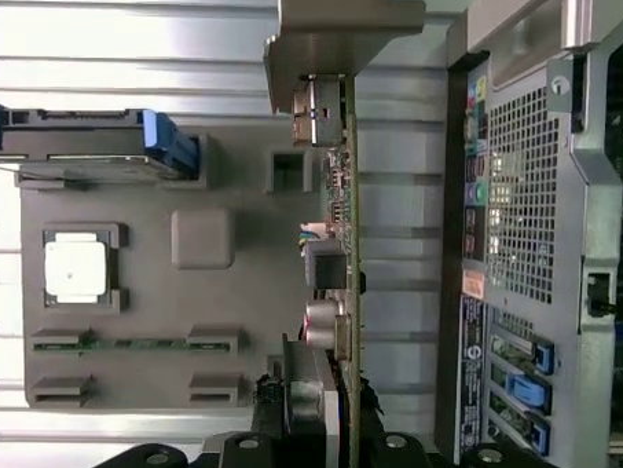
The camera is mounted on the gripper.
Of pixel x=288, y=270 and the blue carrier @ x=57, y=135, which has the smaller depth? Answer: I'd say the blue carrier @ x=57, y=135.
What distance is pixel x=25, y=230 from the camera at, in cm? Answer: It's roughly 38.4 cm from the lens.
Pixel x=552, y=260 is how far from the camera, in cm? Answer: 27.1 cm or so.
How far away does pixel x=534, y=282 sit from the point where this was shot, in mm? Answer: 291 mm or so.
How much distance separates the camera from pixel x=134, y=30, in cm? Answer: Maybe 39.2 cm.
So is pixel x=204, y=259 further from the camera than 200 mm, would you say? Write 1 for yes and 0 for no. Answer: 1
